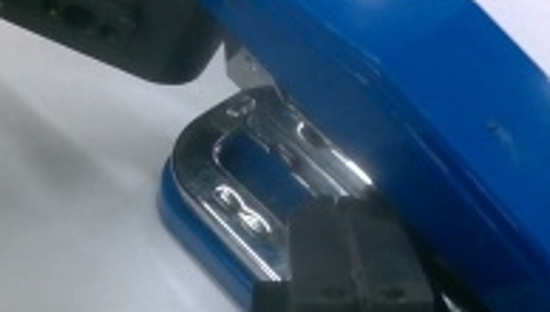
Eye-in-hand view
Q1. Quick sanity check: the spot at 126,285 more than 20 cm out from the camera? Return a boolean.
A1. false

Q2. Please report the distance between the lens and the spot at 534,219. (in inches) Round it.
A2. Looks like 3 in.

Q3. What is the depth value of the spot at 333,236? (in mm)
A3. It's 81 mm away.

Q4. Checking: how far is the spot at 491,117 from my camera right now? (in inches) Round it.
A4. 3 in from the camera.

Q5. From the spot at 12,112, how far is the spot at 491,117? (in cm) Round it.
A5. Close to 12 cm.

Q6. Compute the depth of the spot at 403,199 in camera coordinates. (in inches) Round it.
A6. The depth is 3 in.

